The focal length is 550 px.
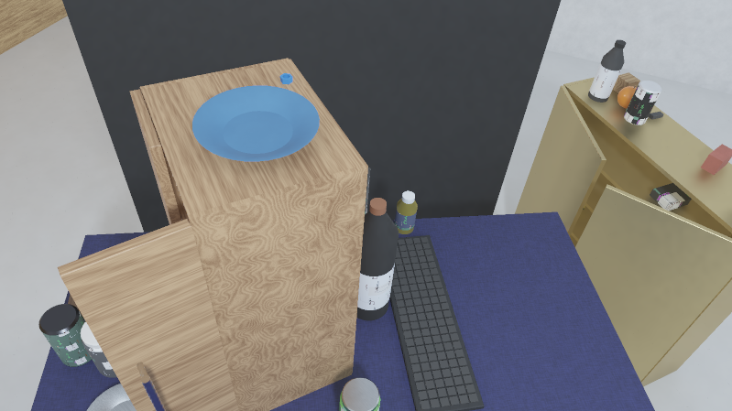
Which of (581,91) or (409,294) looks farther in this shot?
(581,91)

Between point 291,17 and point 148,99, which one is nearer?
point 148,99

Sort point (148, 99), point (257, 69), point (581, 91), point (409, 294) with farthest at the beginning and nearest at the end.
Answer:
point (581, 91) > point (409, 294) > point (257, 69) > point (148, 99)

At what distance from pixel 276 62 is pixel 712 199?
123.4cm

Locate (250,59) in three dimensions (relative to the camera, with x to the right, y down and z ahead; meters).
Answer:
(-0.293, -0.370, 1.408)

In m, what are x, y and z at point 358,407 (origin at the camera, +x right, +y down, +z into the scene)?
(-0.012, 0.344, 0.935)

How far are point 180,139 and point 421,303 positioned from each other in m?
0.667

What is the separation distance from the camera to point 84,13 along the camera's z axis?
1277mm

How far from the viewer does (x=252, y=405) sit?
3.202ft

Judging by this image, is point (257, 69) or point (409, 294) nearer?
point (257, 69)

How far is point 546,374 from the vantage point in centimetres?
109.9

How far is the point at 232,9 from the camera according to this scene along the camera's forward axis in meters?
1.308

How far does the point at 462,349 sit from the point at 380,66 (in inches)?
30.16

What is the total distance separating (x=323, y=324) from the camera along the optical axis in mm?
901

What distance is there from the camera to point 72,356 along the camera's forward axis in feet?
3.391

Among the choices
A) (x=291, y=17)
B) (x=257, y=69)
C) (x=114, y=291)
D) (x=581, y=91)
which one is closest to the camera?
(x=114, y=291)

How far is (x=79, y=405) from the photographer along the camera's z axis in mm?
1012

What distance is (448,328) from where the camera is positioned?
1145 millimetres

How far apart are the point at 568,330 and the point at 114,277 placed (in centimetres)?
93.4

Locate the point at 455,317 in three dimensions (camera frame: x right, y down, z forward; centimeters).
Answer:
(19.2, 23.9, 117.0)

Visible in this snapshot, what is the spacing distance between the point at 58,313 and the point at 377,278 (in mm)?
582

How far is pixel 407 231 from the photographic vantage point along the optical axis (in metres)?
1.337

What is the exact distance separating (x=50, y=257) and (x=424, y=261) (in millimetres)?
1604
